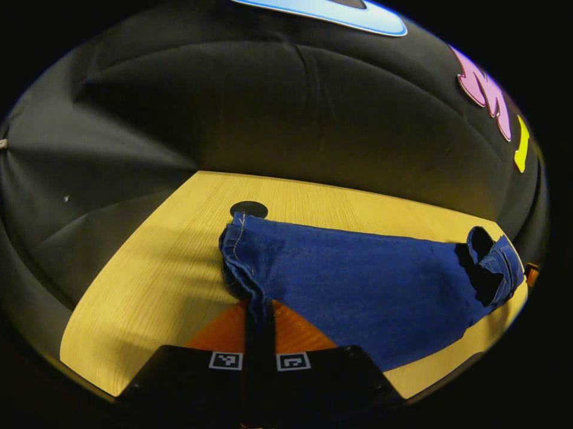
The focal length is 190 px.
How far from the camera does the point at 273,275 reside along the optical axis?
0.17 metres

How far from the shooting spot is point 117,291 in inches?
4.46

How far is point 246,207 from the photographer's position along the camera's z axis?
260mm

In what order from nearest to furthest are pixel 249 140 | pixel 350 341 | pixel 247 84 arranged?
1. pixel 350 341
2. pixel 247 84
3. pixel 249 140

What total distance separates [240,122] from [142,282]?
0.26m

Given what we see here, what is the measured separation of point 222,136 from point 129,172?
185 millimetres

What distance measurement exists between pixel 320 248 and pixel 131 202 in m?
0.34

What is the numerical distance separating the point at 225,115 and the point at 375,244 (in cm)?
28.1

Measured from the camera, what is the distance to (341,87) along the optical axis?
7.64 inches

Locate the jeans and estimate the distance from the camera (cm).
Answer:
[358, 286], 16.8 cm

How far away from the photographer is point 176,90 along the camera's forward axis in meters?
0.18

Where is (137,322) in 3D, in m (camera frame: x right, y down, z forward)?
(-0.121, 0.104, 0.098)

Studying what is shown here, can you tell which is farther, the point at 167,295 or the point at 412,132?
the point at 412,132

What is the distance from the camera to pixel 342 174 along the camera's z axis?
1.056 feet

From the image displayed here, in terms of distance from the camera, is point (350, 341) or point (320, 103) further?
point (320, 103)

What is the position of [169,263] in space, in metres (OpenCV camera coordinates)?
(-0.115, 0.056, 0.158)

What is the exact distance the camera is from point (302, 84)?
0.19 m

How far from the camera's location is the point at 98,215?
23.4cm
